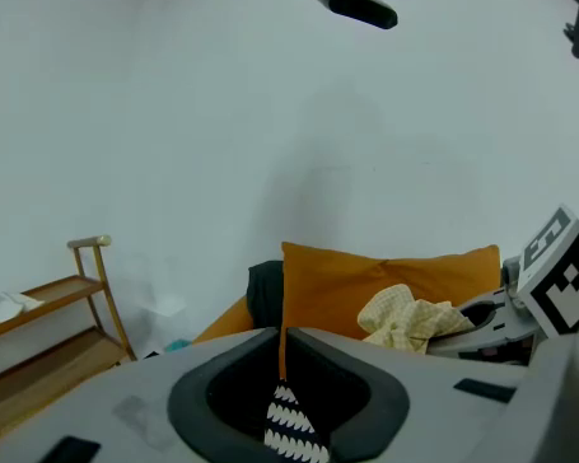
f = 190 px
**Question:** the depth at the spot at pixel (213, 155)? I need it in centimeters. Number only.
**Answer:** 59.0

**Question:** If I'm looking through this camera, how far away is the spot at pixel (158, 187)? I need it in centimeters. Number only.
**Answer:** 66.6

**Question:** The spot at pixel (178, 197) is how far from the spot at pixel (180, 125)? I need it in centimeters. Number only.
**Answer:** 27.8

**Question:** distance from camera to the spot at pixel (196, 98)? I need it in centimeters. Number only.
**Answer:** 56.7

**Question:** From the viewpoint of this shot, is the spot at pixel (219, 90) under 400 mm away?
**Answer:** No

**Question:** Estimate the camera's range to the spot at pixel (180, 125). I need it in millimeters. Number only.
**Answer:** 600

